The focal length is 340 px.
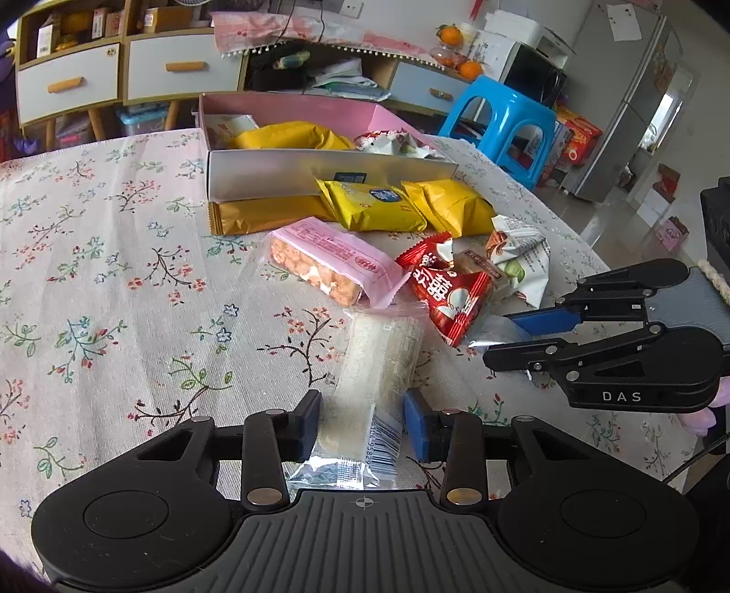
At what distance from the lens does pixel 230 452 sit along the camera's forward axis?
0.086 metres

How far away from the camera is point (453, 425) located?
94 millimetres

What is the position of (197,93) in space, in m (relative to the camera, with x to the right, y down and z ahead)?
(-0.521, -0.683, 0.791)

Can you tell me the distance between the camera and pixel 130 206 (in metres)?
0.225

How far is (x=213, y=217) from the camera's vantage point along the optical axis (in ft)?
0.761

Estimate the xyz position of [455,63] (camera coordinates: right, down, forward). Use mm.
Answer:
(401, -1138, 1191)

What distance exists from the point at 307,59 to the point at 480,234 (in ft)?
3.353

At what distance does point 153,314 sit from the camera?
0.564 ft

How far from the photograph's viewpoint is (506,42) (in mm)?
1030

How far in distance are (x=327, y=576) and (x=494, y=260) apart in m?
0.259

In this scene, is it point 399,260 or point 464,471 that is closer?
point 464,471

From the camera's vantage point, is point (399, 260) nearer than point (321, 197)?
Yes

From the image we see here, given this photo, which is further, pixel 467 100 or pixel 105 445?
pixel 467 100

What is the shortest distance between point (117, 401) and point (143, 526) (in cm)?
12.4

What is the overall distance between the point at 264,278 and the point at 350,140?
30.0 centimetres

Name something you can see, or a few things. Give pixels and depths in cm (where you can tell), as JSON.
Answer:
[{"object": "blue stool", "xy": [507, 119], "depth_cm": 93.9}, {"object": "silver packet", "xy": [495, 326], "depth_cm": 20.6}, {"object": "red packet", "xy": [445, 292], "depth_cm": 21.0}, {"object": "open pink box", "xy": [320, 171], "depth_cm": 26.7}, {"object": "clear-wrapped white rice-cracker packet", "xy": [383, 356]}, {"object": "pink packet", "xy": [329, 260], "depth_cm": 20.4}]

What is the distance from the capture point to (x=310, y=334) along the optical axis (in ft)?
0.643

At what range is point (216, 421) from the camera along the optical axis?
0.147 meters
